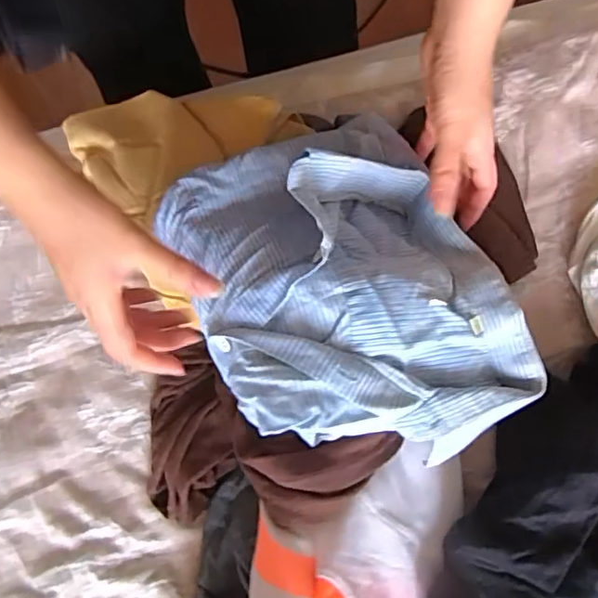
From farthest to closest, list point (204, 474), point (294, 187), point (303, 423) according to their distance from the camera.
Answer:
1. point (204, 474)
2. point (294, 187)
3. point (303, 423)

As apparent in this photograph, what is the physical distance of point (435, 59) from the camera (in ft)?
1.227

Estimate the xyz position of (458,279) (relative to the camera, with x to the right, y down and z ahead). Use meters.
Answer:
(0.113, -0.014, 0.389)

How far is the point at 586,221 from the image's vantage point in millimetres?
468

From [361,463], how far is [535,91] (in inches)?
14.23

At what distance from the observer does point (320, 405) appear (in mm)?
335

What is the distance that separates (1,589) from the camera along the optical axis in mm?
457

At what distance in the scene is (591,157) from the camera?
1.596 ft

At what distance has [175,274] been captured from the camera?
1.117 ft

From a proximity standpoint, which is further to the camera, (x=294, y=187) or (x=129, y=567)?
(x=129, y=567)

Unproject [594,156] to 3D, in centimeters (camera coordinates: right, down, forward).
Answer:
(26.6, -12.8, 48.7)

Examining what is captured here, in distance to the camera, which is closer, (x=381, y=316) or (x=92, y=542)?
(x=381, y=316)

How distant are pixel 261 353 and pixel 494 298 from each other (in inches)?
6.45

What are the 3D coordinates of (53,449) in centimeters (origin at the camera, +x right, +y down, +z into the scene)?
(-19.1, 11.9, 46.7)

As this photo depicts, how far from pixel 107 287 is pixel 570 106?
422mm

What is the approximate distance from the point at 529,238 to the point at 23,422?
443 millimetres

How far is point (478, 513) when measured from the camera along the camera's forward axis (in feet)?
1.337

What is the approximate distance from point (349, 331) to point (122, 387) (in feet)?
0.720

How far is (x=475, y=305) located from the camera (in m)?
0.378

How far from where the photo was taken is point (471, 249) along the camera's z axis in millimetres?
401

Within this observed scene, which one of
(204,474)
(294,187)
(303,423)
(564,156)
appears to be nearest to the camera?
(303,423)

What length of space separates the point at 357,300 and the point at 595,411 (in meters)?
0.203

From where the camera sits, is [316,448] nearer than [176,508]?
Yes
